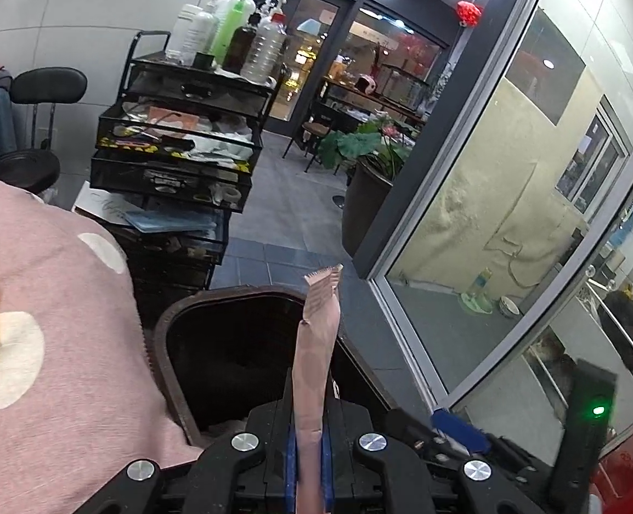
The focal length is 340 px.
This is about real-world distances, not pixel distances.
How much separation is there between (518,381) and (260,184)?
2276 millimetres

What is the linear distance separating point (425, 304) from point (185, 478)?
1.782 m

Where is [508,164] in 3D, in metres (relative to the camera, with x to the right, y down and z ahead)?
(0.987, -0.503, 1.501)

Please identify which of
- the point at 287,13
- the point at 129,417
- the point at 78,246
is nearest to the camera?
the point at 129,417

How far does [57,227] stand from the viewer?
0.260m

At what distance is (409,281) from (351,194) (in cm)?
69.1

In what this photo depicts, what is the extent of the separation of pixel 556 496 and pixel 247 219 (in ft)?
6.828

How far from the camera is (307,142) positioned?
389.9 centimetres

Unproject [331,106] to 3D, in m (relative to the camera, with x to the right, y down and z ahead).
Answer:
(0.179, -1.822, 3.774)

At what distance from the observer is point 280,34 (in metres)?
0.651

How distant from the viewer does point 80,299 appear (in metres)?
0.211

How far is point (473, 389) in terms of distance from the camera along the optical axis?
104.9 cm

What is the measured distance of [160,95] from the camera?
0.611m

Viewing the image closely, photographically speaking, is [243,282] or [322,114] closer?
[243,282]

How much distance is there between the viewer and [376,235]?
1.738 meters

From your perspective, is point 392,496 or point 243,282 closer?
point 392,496

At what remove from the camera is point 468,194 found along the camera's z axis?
1565mm
